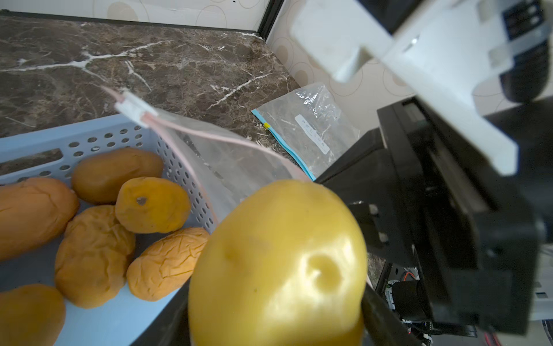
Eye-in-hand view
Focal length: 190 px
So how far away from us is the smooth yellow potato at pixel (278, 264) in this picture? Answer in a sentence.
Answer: From where the picture was taken, the smooth yellow potato at pixel (278, 264) is about 6cm away.
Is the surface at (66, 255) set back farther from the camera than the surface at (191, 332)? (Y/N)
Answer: Y
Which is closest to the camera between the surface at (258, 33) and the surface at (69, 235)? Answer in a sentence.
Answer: Checking the surface at (258, 33) against the surface at (69, 235), the one with less depth is the surface at (69, 235).
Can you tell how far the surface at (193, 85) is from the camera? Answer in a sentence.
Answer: From the viewpoint of this photo, the surface at (193, 85) is 40cm away.
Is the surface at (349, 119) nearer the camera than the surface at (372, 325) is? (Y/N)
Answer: N
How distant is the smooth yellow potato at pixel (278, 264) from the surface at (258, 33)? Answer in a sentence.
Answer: The distance of the surface at (258, 33) from the smooth yellow potato at pixel (278, 264) is about 77cm.
